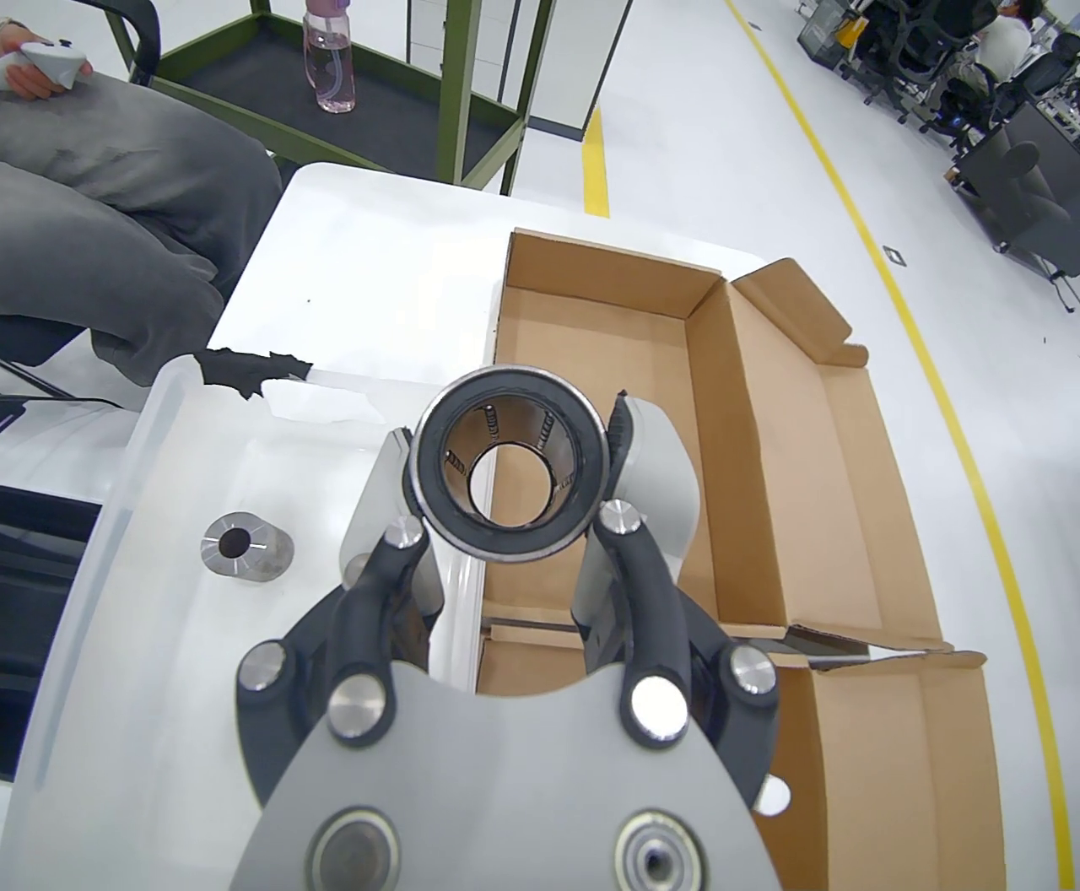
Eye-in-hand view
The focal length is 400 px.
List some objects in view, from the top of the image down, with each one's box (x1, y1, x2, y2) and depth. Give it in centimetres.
- pink water bottle: [304, 0, 355, 114], 70.8 cm
- white cabinet: [407, 0, 631, 140], 133.5 cm
- green utility cart: [77, 0, 554, 195], 75.2 cm
- brown cardboard box: [478, 232, 1004, 891], 31.6 cm
- white plastic bin: [0, 357, 482, 891], 21.4 cm

